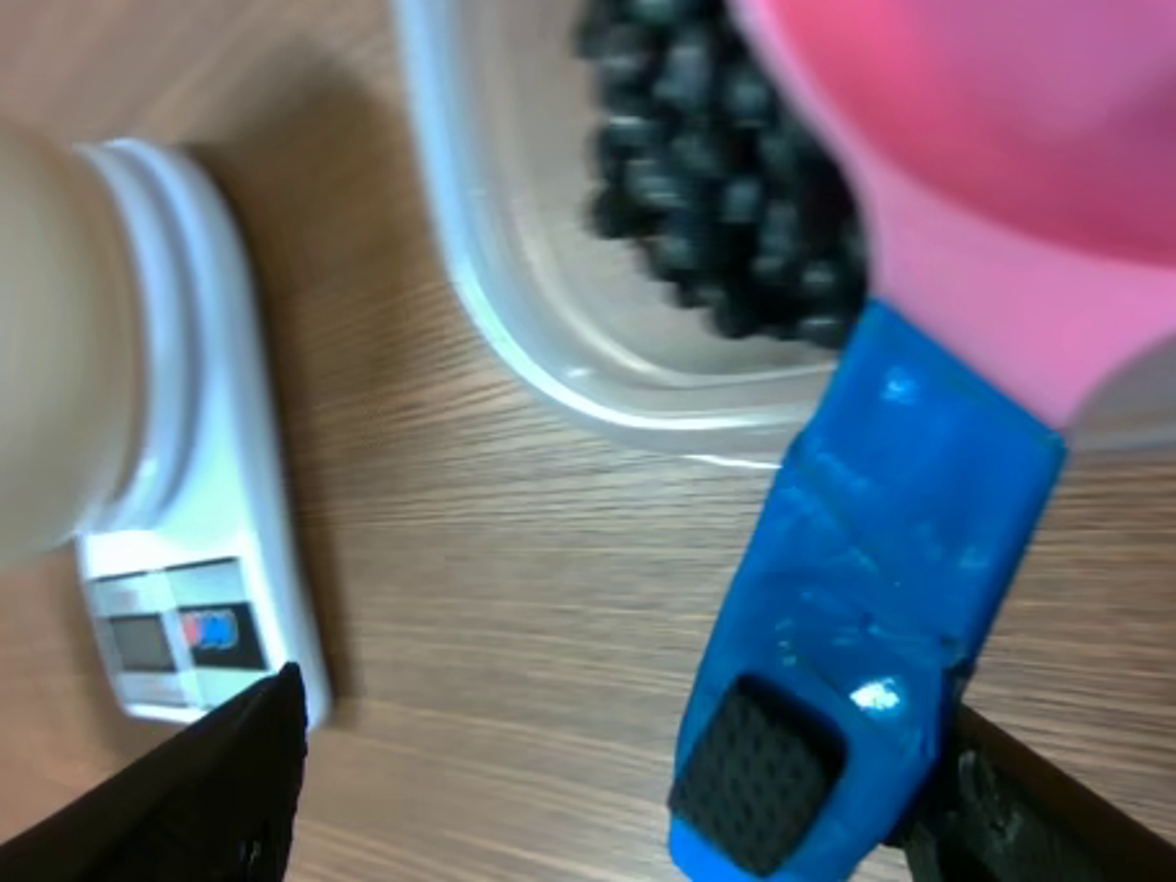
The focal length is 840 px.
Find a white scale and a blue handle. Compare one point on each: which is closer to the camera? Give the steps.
White scale: pixel (192, 593), depth ~ 29.4 cm
Blue handle: pixel (916, 477), depth ~ 7.0 cm
Compare the depths: 7.0 < 29.4
Answer: blue handle
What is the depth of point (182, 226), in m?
0.27
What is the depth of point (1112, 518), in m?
0.13
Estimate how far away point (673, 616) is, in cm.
18.7
